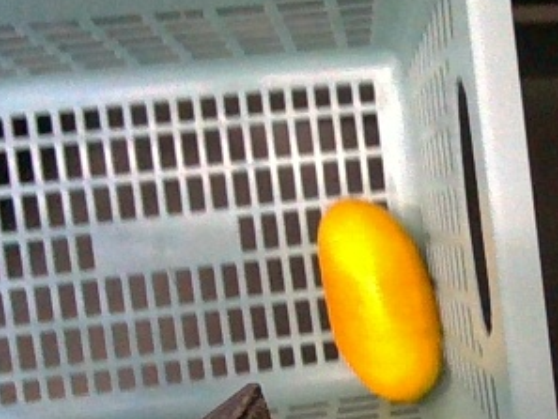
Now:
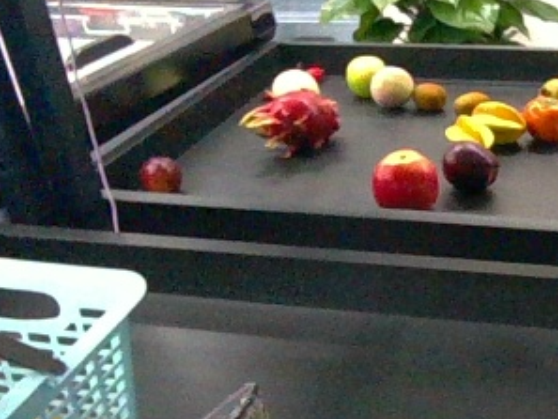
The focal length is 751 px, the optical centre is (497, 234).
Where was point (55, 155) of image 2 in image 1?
out of view
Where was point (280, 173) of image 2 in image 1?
out of view
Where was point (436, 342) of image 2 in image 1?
out of view
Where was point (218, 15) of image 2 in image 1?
out of view
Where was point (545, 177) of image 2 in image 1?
out of view
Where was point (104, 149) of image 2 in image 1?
out of view
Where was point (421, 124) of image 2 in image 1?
out of view
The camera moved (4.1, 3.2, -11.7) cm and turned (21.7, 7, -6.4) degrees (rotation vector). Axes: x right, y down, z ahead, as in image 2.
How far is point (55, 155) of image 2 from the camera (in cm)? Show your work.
In image 1: out of view, so can't triangulate
Depth ≈ 89.0 cm
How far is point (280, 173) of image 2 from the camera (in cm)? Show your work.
In image 1: out of view, so can't triangulate
Depth ≈ 120.5 cm
